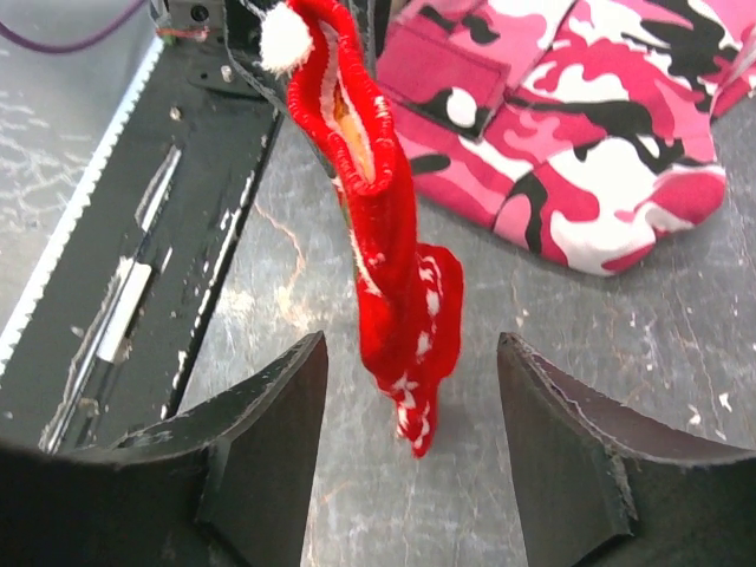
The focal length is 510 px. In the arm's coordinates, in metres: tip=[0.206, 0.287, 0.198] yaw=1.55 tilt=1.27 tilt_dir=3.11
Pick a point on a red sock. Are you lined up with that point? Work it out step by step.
Red sock: pixel (408, 278)
Where the gripper would land if it went straight down: (412, 342)
Offset right in the picture ≈ -0.002 m
Offset up in the picture ≈ 0.005 m
Picture right, in the arm's axes = (cos(yaw), sin(yaw)) = (cos(1.55), sin(1.55)) = (0.021, 1.000)
Picture up, in the arm's axes = (-sin(yaw), cos(yaw)) = (-1.000, 0.021)
Move = offset right × picture right + offset up × picture up = -0.002 × (0.021, 1.000) + 0.005 × (-1.000, 0.021) = (-0.005, -0.002) m
Target = tip + move = (0.206, 0.287) + (-0.005, -0.002) = (0.201, 0.285) m
Distance to move = √((-0.005)² + (-0.002)²) = 0.005 m
Lined up (within 0.02 m)? 0.005 < 0.02, so yes
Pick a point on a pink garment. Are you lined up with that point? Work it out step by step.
Pink garment: pixel (561, 95)
Where the gripper would land if it went straight down: (412, 342)
Offset right in the picture ≈ 0.114 m
Offset up in the picture ≈ 0.233 m
Picture right, in the arm's axes = (cos(yaw), sin(yaw)) = (cos(1.55), sin(1.55)) = (0.021, 1.000)
Picture up, in the arm's axes = (-sin(yaw), cos(yaw)) = (-1.000, 0.021)
Move = offset right × picture right + offset up × picture up = 0.114 × (0.021, 1.000) + 0.233 × (-1.000, 0.021) = (-0.231, 0.119) m
Target = tip + move = (0.206, 0.287) + (-0.231, 0.119) = (-0.025, 0.406) m
Distance to move = √((-0.231)² + 0.119²) = 0.260 m
Lined up (within 0.02 m)? 0.260 ≥ 0.02, so no
